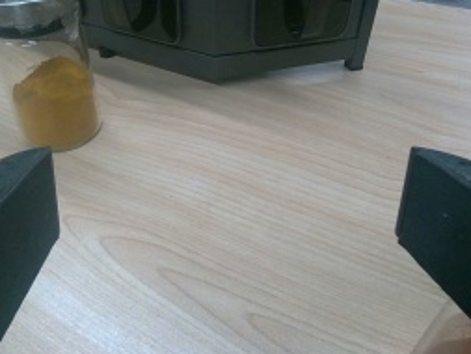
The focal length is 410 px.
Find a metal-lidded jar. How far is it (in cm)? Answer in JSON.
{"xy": [28, 6], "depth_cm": 22.6}
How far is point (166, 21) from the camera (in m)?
0.33
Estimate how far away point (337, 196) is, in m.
0.25
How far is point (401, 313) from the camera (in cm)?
19.0
